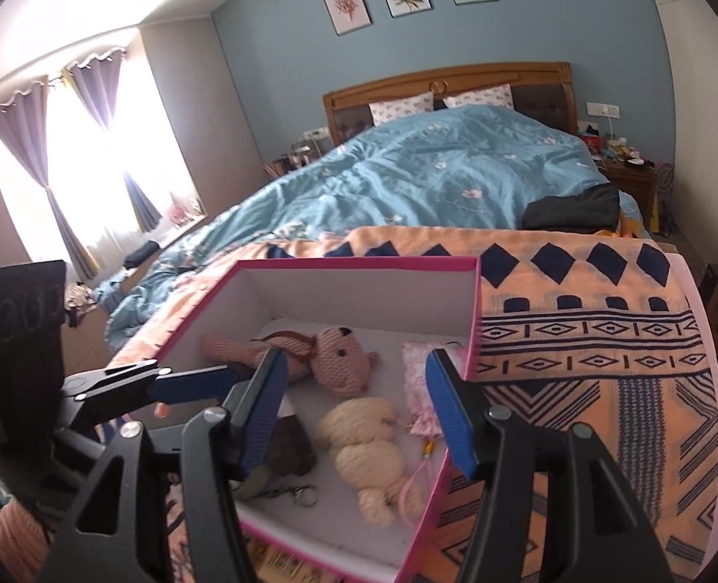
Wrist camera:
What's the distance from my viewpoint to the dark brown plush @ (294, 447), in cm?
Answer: About 21.5 cm.
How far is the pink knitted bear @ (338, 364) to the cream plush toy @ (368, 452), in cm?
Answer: About 8.5 cm.
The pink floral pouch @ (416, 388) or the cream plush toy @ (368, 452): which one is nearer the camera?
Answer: The cream plush toy.
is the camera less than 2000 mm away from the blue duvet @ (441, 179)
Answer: Yes.
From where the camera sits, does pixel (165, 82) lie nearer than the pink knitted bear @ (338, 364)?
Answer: No.
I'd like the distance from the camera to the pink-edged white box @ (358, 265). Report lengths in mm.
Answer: About 282 mm.
